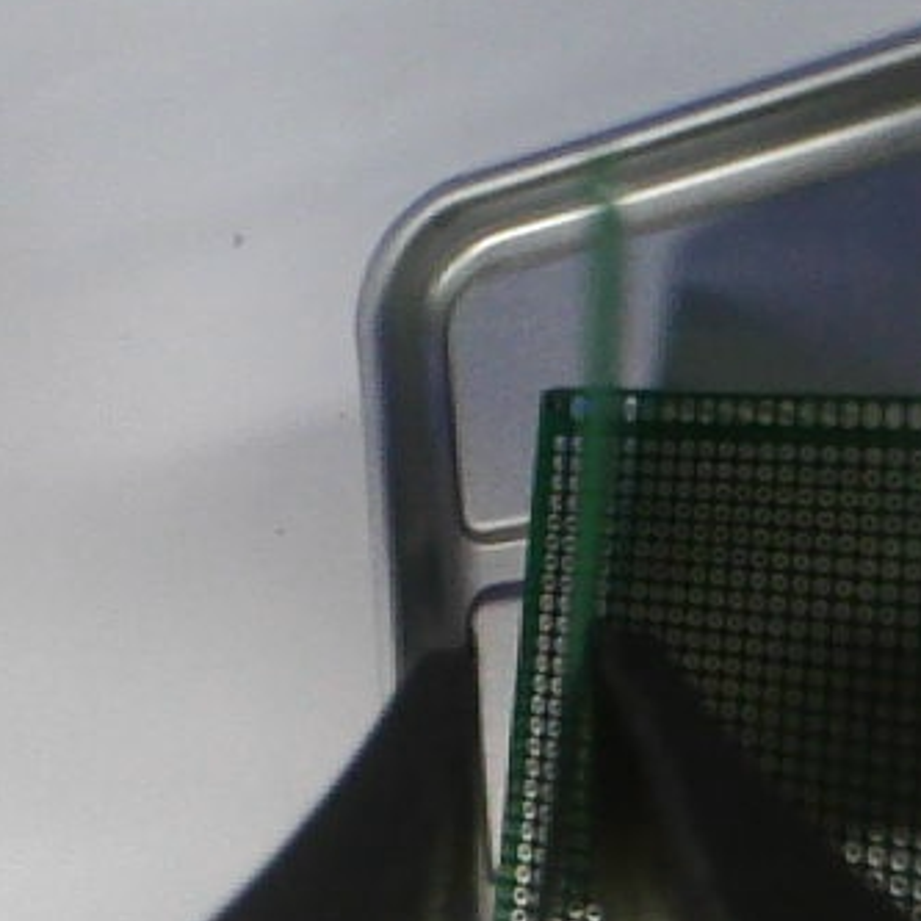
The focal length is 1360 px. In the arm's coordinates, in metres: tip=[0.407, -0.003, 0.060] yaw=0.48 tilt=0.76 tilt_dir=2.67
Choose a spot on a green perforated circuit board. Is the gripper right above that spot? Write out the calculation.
Green perforated circuit board: at (814, 549)
Spot straight below the gripper: (751, 731)
Offset right in the picture ≈ 0.009 m
Offset up in the picture ≈ 0.021 m
Picture right, in the arm's axes = (cos(yaw), sin(yaw)) = (cos(0.48), sin(0.48)) = (0.887, 0.462)
Picture up, in the arm's axes = (-sin(yaw), cos(yaw)) = (-0.462, 0.887)
Move = offset right × picture right + offset up × picture up = 0.009 × (0.887, 0.462) + 0.021 × (-0.462, 0.887) = (-0.002, 0.023) m
Goal = tip + move = (0.407, -0.003) + (-0.002, 0.023) = (0.405, 0.020) m
Distance to move = √((-0.002)² + 0.023²) = 0.023 m
Lined up (within 0.02 m)? 0.023 ≥ 0.02, so no
